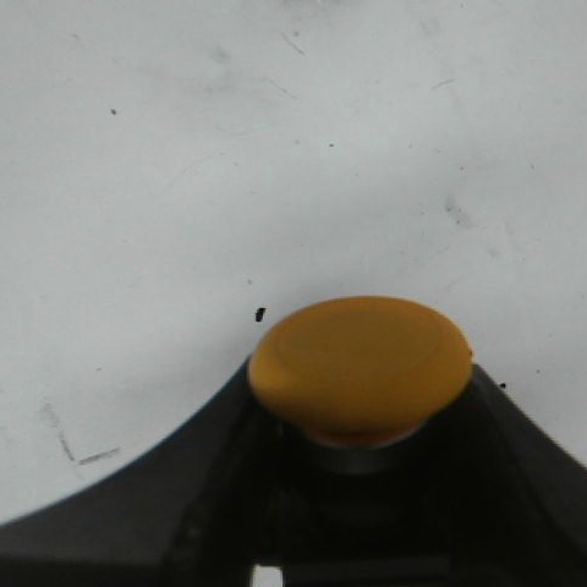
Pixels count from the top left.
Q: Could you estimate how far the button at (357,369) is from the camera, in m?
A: around 0.096 m
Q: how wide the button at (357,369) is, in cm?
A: around 3.7 cm
